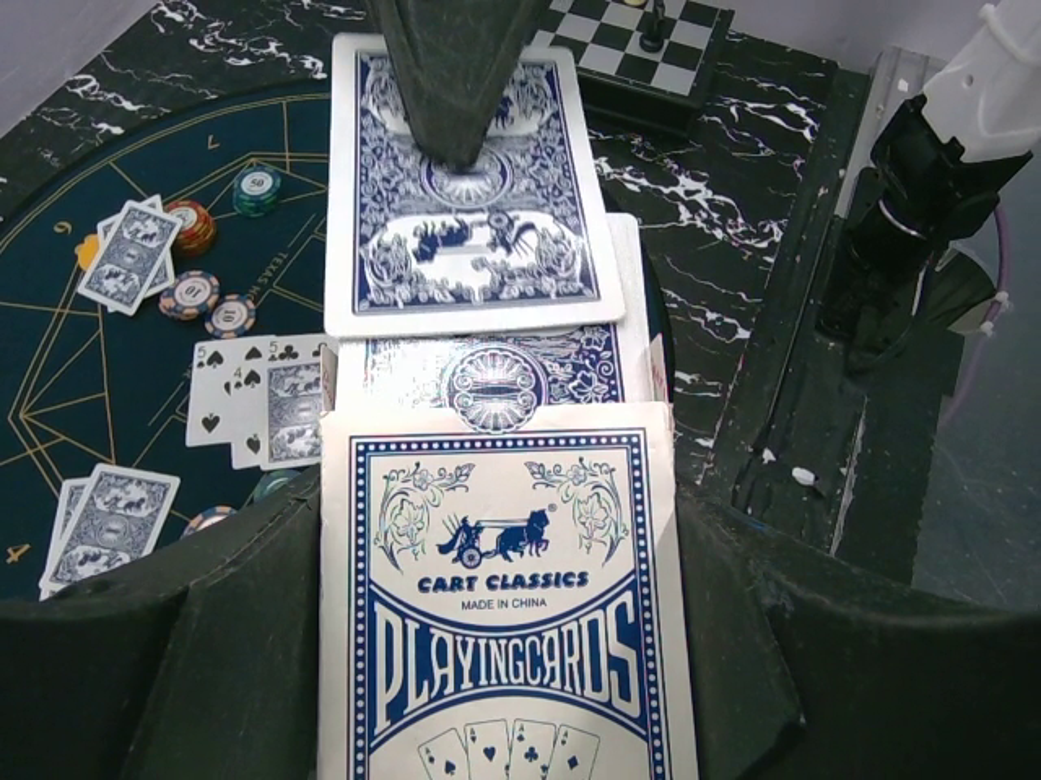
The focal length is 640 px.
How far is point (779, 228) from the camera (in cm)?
57.2
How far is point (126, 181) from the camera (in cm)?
56.7
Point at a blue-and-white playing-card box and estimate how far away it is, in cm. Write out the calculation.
Location: (505, 597)
Edges: (322, 591), (680, 591)
Size in the image = 680 - 322 = 358 px
Physical size ≈ 6.3 cm
Distance from the camera = focal length * physical size / size in the image = 640 * 6.3 / 358 = 11.3 cm
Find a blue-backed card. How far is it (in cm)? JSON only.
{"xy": [493, 377], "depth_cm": 12.7}
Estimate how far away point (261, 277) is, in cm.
52.5
